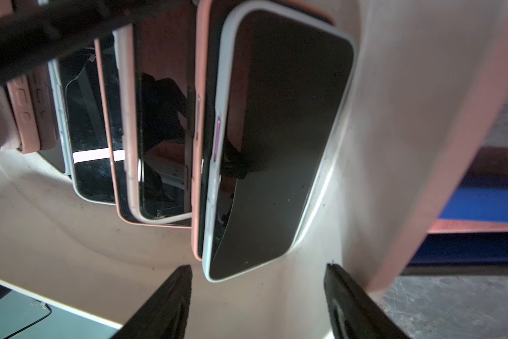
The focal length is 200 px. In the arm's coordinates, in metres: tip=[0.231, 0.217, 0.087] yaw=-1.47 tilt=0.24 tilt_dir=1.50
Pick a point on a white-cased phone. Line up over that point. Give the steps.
White-cased phone: pixel (282, 138)
Where the gripper would land: (274, 209)
Error right in the picture ≈ 0.003 m
Error up in the picture ≈ 0.050 m
Picture right, in the arm's axes = (cos(yaw), sin(yaw)) = (cos(-1.47), sin(-1.47)) = (0.101, -0.995)
Picture up, in the arm's axes = (-sin(yaw), cos(yaw)) = (0.995, 0.101)
Move = error right · picture right + error up · picture up = 0.003 · (0.101, -0.995) + 0.050 · (0.995, 0.101) = (0.050, 0.002) m
Goal = tip + move = (0.231, 0.217) + (0.050, 0.002) = (0.281, 0.219) m
Distance to move = √(0.050² + 0.002²) = 0.050 m
Lined up before moving (within 0.02 m)? 0.050 ≥ 0.02, so no
